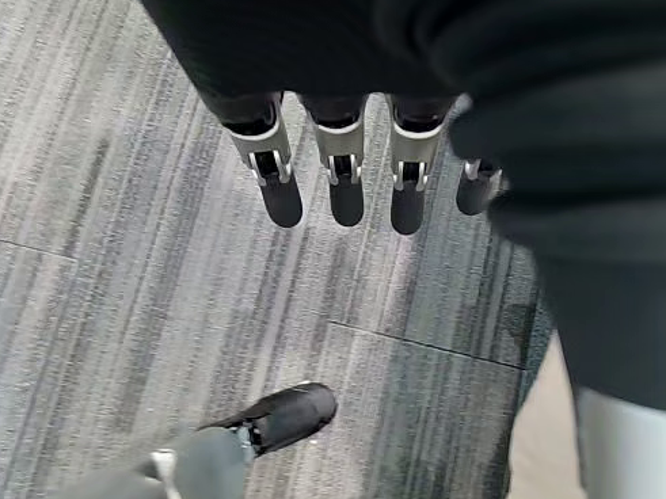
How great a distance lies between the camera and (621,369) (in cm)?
5.1

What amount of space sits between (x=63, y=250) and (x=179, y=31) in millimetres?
575

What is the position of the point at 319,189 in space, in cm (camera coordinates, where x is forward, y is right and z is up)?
(57.3, -1.8, 8.1)

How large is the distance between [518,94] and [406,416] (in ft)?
1.84

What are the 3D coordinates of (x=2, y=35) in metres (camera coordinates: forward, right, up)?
(0.594, -0.440, 0.282)

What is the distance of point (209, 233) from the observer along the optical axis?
0.55 metres

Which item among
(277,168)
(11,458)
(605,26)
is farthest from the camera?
(11,458)

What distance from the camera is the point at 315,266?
0.56 m

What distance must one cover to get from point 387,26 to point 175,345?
1.771ft

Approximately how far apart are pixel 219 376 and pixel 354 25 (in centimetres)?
52.9

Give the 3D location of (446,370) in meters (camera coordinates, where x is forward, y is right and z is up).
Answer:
(0.562, 0.162, -0.173)

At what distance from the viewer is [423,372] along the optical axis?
558 millimetres

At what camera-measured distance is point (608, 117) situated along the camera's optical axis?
4.4 centimetres

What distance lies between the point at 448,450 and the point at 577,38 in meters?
0.61

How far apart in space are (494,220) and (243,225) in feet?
1.69

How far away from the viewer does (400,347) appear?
0.56m

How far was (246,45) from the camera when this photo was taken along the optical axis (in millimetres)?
72

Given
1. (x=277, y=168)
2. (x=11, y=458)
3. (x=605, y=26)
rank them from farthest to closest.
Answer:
(x=11, y=458) > (x=277, y=168) > (x=605, y=26)

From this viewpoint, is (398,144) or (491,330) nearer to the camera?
(398,144)

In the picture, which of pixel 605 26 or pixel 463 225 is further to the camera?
pixel 463 225

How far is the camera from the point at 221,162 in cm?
57.0

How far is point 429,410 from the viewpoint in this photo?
55.3 centimetres
